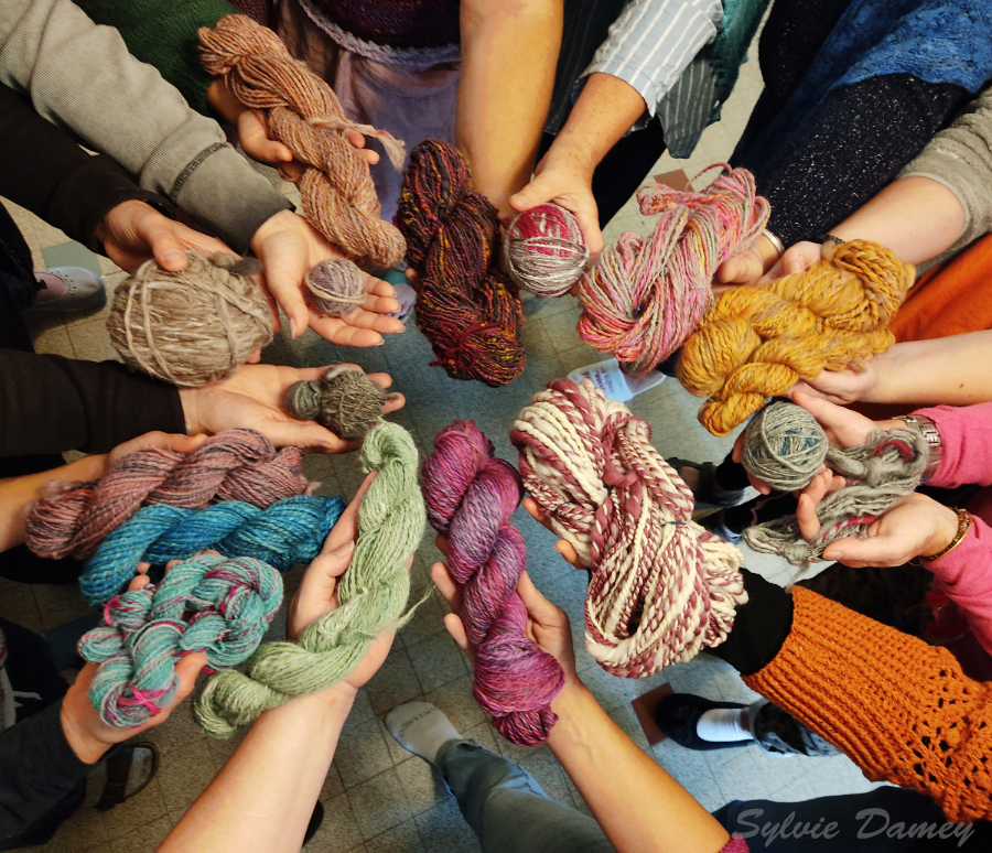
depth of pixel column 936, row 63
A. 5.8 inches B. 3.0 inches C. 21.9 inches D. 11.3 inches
C.
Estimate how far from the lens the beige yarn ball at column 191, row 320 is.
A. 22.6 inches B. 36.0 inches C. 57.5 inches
A.
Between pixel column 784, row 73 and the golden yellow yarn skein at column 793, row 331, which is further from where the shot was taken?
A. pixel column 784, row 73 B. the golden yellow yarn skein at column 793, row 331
A.
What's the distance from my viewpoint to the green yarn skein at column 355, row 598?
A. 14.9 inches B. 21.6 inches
B.
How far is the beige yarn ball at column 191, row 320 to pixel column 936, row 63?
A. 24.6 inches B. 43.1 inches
A.
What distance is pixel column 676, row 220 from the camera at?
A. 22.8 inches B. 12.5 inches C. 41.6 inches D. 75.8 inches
A.
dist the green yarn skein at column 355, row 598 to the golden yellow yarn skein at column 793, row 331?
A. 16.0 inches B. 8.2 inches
A.
